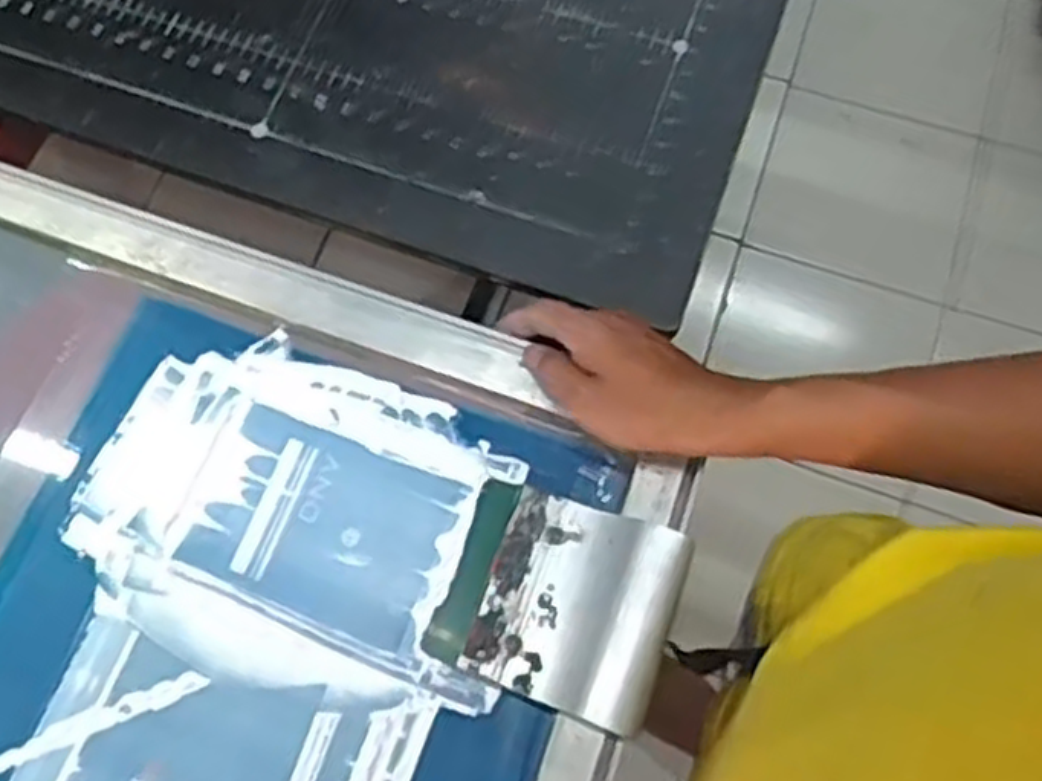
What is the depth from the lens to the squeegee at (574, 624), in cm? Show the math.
Edge pixels: (460, 558), (667, 641)
True size across the view ≈ 11.8 cm
Size in pixels = √((667 - 460)² + (641 - 558)²) = 223 px
Focal length ≈ 1020 px
Distance = focal length × true size / size in pixels = 1020 × 11.8 / 223 = 54.0 cm
